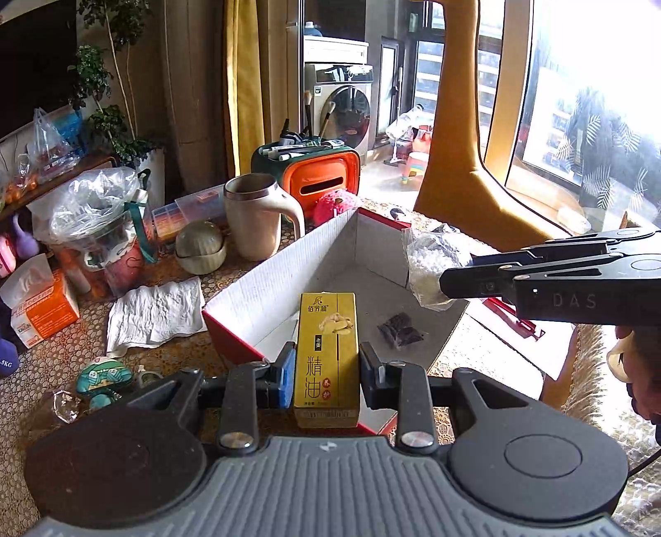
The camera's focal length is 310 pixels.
[request] What's the z-distance of the yellow carton located at (327, 355) from the camera in cm?
[reply] 13.4 cm
[request] The red box located at (265, 289) is it farther from camera than point (401, 125)?
[reply] no
[request] Give the depth of point (578, 372) relative to the camera. (Unit: cm)
[reply] 48.0 cm
[request] Which is farther away in this picture, point (243, 15) or point (383, 86)?
[reply] point (383, 86)
